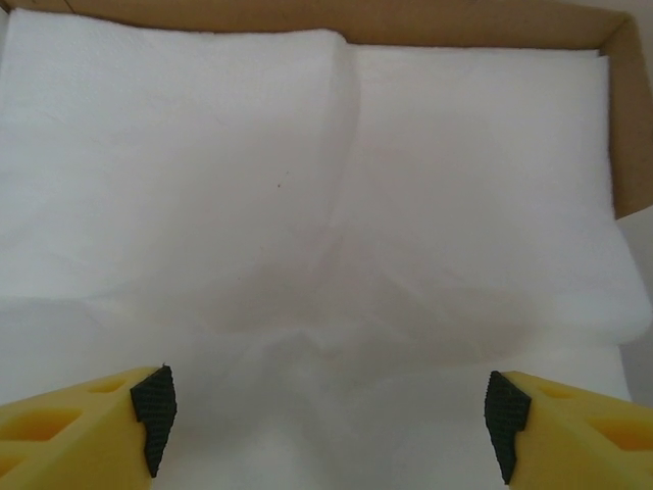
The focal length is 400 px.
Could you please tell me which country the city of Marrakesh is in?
Marrakesh is in Morocco.
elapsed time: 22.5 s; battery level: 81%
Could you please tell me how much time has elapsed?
The elapsed time is 22.5 seconds.
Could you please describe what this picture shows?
A gripper with two yellow fingers and dark pads is held over a brown cardboard box lined with creased white sheet material.
I need to know which is nearer the camera, point (331, 452) or point (630, 234).
Point (331, 452) is nearer.
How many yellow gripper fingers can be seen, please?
Two yellow fingers
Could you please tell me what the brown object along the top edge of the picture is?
It appears to be the side of a cardboard box.
Distance from camera to the cardboard box at (460, 26) minus distance to point (227, 407): what is it?
Roughly 3.4 centimeters farther from the camera.
Checking: how far is point (589, 313) from my camera right now?
The depth is 11.6 centimeters.
I'd like to know which is nearer the camera: point (163, 350) or point (149, 54).
That's point (163, 350).
